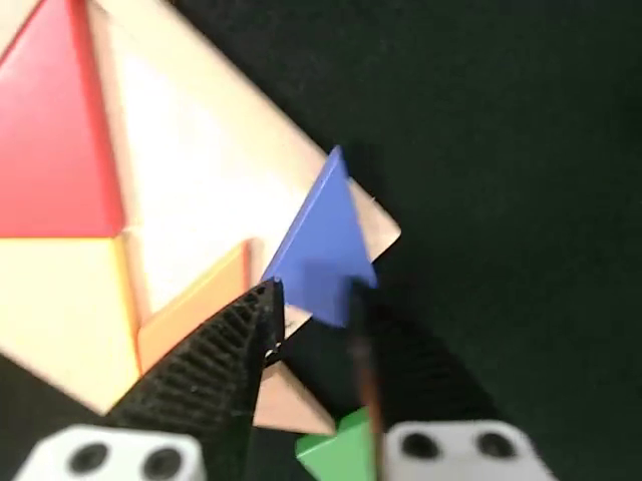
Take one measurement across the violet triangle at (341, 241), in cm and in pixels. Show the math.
Physical span ≈ 2.5 cm
Edges: (296, 216), (368, 256)
Apparent span = √((368 - 296)² + (256 - 216)²) = 82 px
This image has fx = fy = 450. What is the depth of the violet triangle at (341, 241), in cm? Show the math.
Depth = focal length × physical span / apparent span = 450 × 2.5 / 82 = 13.7 cm
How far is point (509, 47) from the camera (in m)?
0.129
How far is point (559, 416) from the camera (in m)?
0.179
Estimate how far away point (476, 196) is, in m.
0.145
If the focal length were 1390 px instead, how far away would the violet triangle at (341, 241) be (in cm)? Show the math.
Depth = focal length × physical span / apparent span = 1390 × 2.5 / 82 = 42.4 cm
